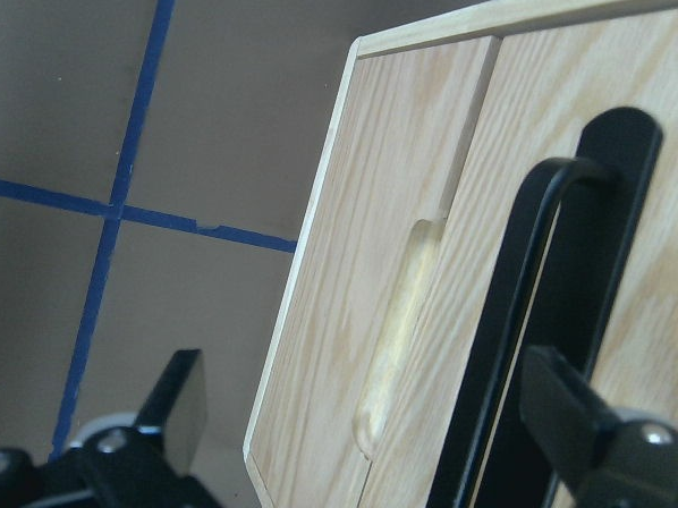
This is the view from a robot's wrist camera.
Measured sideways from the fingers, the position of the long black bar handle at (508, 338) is 0.045 m right.
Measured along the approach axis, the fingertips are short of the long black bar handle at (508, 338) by 0.006 m.
